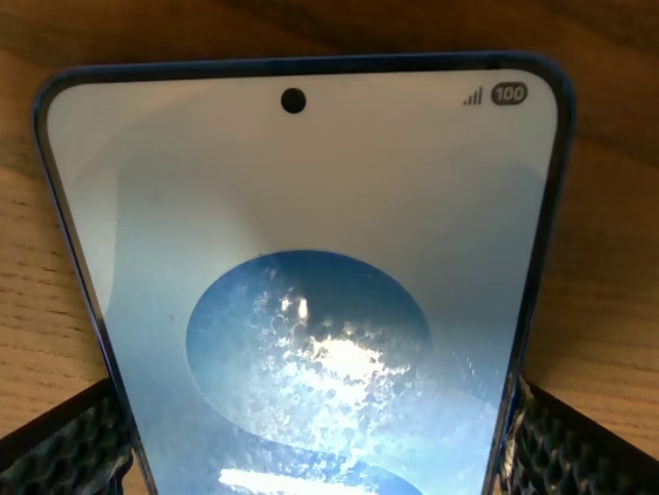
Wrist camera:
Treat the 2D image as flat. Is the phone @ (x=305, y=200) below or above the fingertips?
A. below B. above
B.
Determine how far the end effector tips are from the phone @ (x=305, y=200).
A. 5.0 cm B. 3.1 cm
A.
